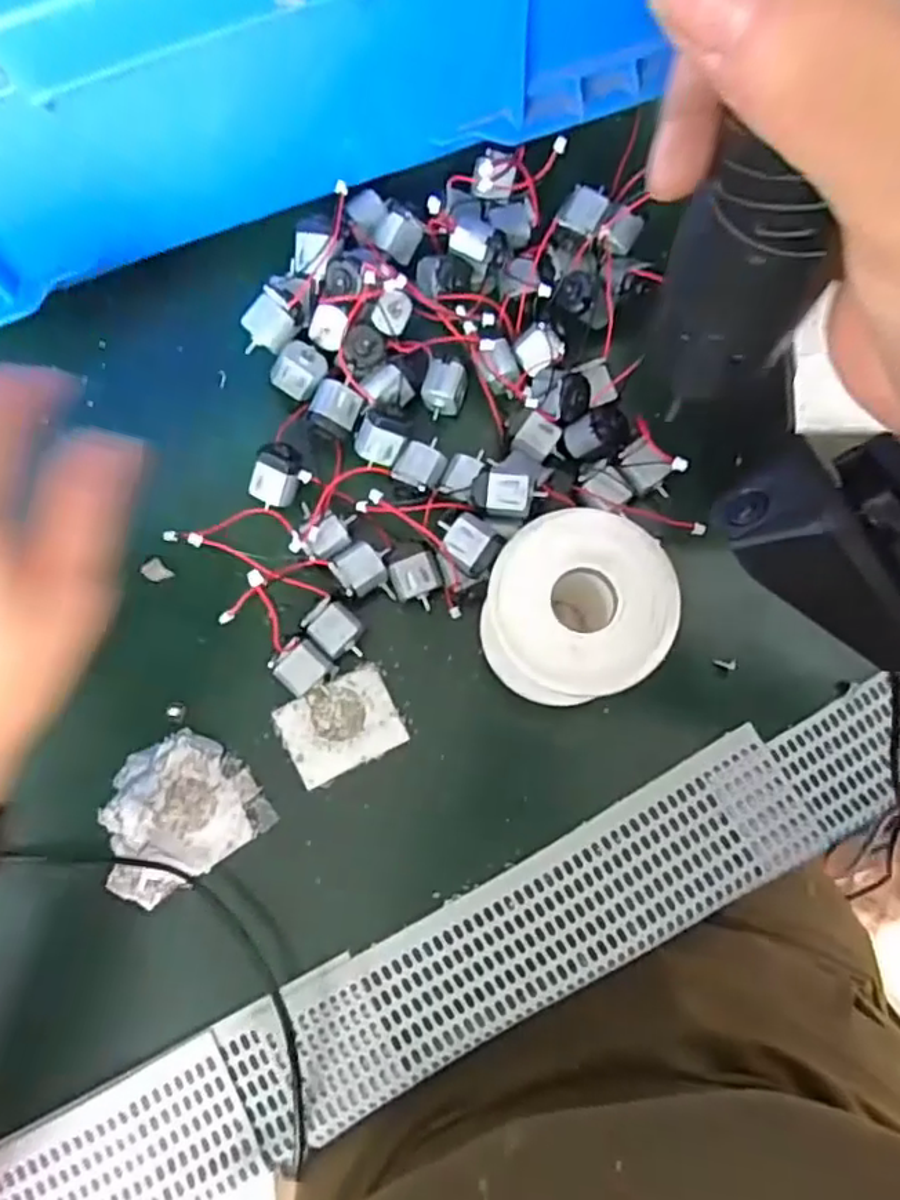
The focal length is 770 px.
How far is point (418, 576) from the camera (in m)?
0.308
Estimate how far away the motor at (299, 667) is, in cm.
30.9
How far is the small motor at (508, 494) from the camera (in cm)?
30.8
